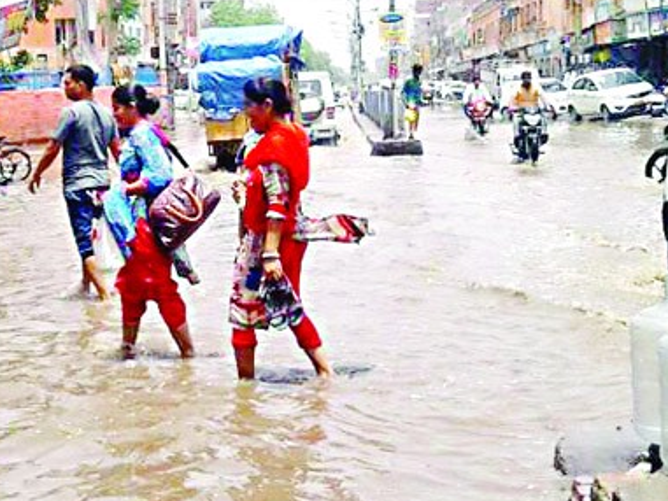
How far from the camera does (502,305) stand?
390 inches

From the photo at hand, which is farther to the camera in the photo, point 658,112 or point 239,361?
point 658,112

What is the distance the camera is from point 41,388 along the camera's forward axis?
7258mm

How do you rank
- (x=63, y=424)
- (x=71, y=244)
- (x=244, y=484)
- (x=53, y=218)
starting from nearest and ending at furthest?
(x=244, y=484), (x=63, y=424), (x=71, y=244), (x=53, y=218)

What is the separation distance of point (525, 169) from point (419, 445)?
16.9 metres

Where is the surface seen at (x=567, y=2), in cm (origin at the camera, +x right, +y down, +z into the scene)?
(969, -1035, 6113)

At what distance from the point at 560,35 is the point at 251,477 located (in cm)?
6032

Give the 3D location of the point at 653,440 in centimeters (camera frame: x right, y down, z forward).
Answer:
(99, 59, 457)

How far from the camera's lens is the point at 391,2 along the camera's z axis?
34912mm

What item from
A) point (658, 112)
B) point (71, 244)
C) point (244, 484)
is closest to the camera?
point (244, 484)

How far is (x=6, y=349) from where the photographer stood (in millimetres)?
8381

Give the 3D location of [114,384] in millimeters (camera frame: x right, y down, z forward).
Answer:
(-1121, 686, 7307)

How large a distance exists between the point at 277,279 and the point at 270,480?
59.3 inches

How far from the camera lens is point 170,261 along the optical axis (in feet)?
25.1

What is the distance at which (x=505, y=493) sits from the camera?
5368 mm

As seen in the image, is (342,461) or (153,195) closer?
(342,461)

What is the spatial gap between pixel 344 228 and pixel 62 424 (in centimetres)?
168

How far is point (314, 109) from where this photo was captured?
118 feet

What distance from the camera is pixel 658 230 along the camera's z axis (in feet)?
46.6

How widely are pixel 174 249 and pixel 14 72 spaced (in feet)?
112

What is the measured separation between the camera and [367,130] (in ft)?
133

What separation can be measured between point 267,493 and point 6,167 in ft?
63.9
